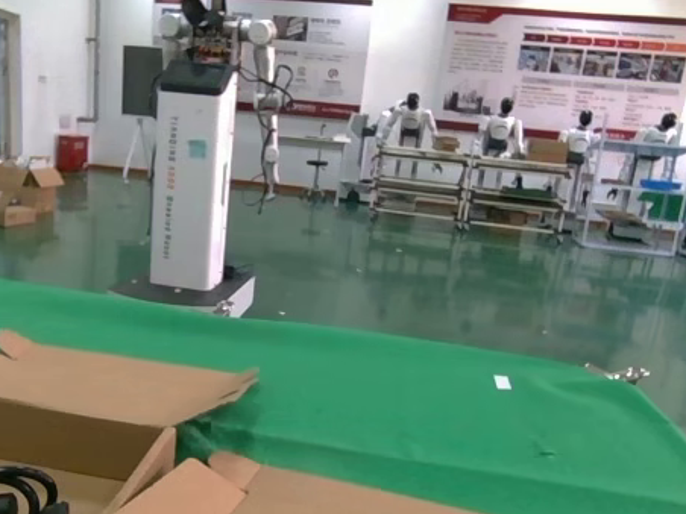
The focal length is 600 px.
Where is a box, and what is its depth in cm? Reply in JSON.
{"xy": [545, 150], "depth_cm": 601.3}
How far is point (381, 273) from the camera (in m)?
4.295
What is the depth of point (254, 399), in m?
0.612
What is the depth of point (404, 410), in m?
0.620
